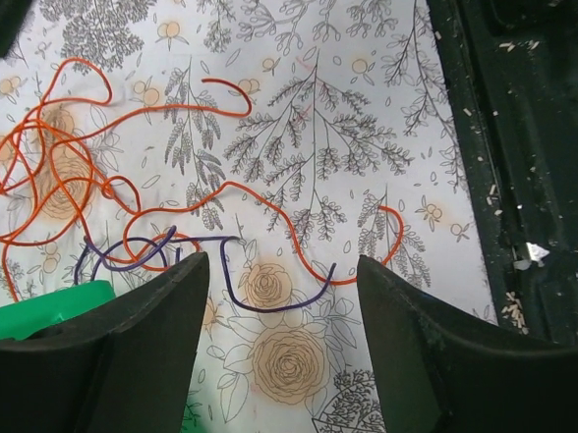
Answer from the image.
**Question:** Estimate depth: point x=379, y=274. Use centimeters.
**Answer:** It's 11.9 centimeters away.

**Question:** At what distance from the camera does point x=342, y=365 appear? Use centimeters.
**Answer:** Maybe 19.8 centimeters.

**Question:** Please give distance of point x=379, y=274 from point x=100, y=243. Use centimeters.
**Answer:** Roughly 17.7 centimeters.

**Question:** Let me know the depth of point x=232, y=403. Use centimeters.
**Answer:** 20.1 centimeters.

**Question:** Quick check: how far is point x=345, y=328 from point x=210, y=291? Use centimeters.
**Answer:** The distance is about 7.6 centimeters.

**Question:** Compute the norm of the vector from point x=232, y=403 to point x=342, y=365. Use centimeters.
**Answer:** They're about 6.1 centimeters apart.

